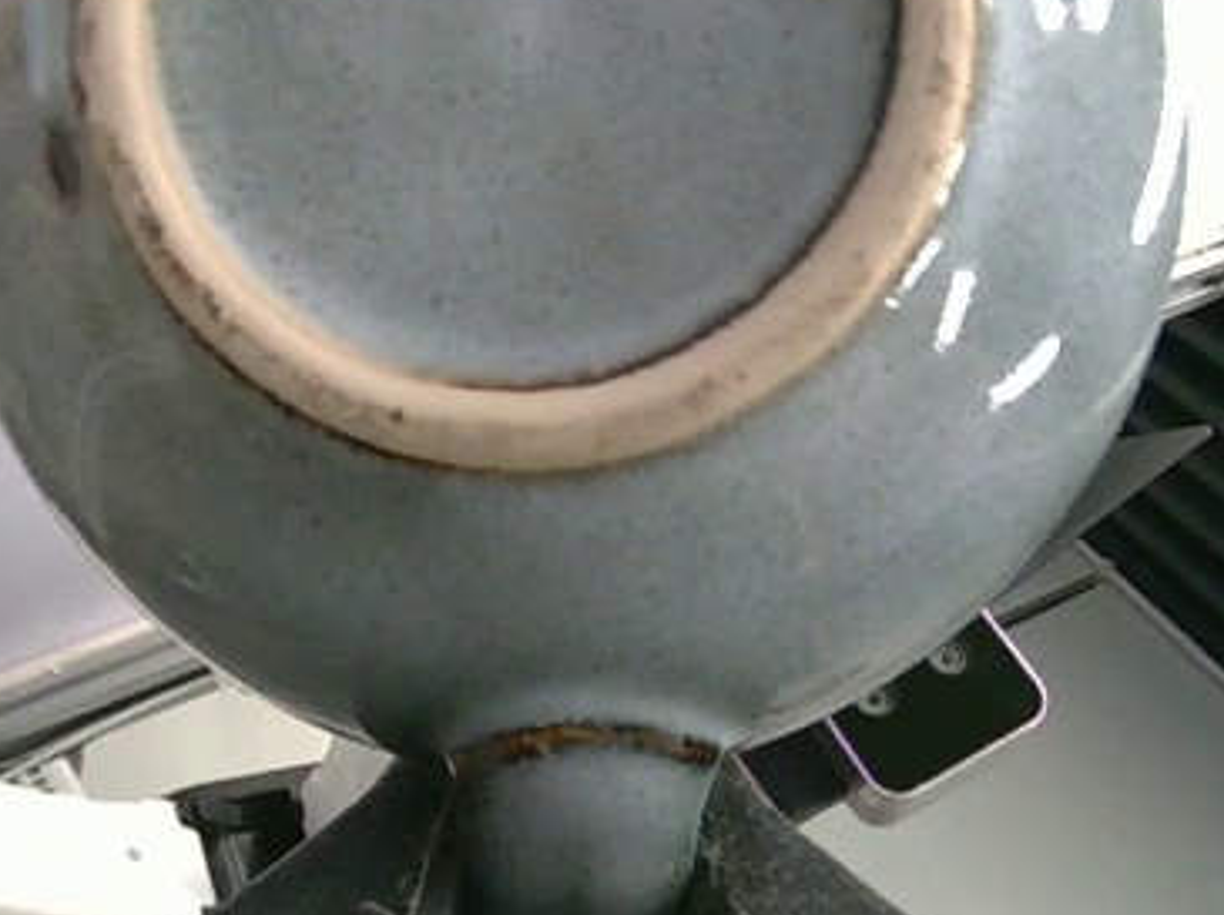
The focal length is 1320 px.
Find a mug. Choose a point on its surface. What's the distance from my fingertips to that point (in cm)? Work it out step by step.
Where the fingertips would meet: pixel (576, 716), depth ≈ 14.9 cm
Mug: pixel (561, 202), depth ≈ 8.0 cm
Forward = object depth - fingertip depth = 8.0 - 14.9 = -6.9 cm
Right of the fingertips ≈ 0.0 cm
Down from the fingertips ≈ -4.0 cm
Straight-line distance = sqrt(forward^2 + right^2 + down^2) = sqrt((-6.9)^2 + 0.0^2 + (-4.0)^2) = 8.0 cm
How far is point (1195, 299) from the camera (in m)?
0.814
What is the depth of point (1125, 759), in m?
2.946
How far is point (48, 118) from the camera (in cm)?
8.0
